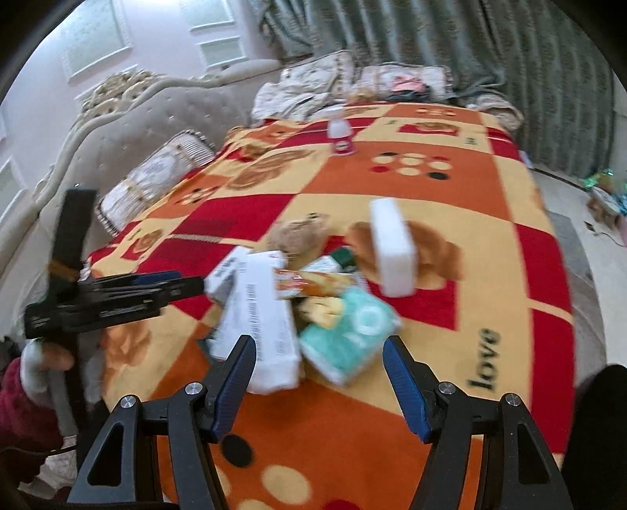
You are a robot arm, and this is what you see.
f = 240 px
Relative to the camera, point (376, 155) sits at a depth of 43cm.
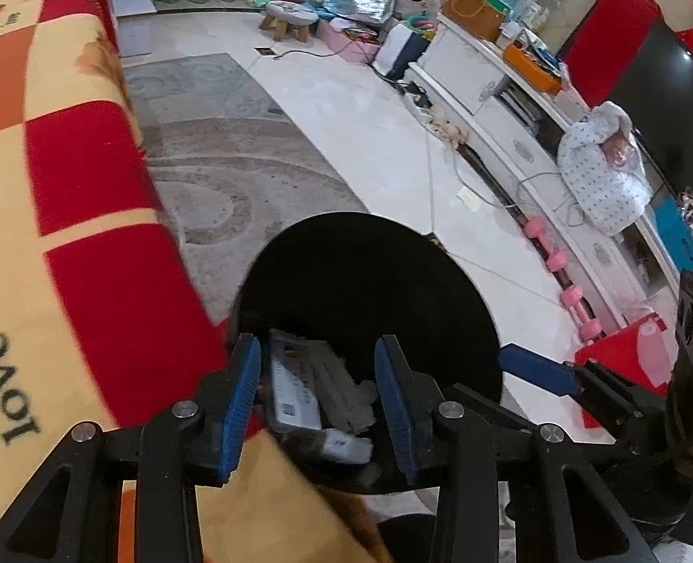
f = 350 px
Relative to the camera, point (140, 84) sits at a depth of 88cm.
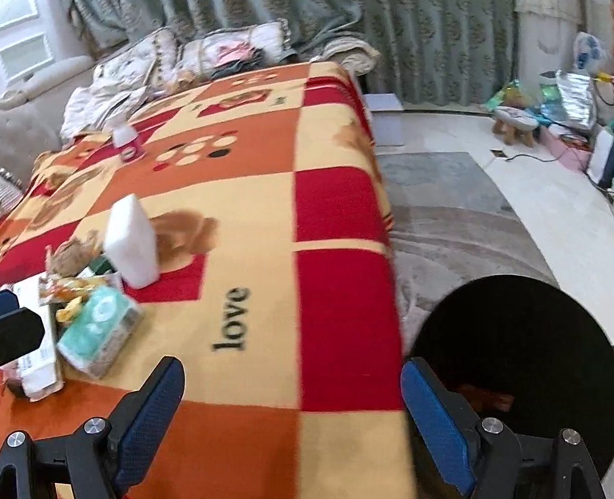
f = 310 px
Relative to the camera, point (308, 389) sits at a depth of 17cm.
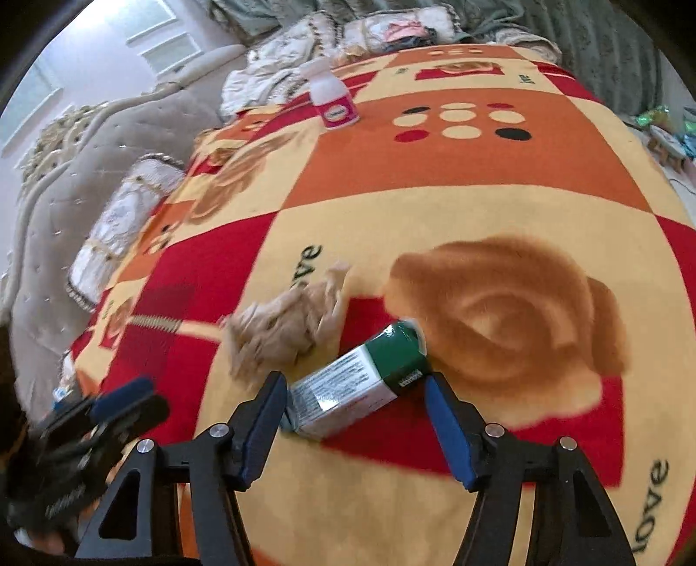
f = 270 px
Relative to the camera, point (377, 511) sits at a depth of 10cm.
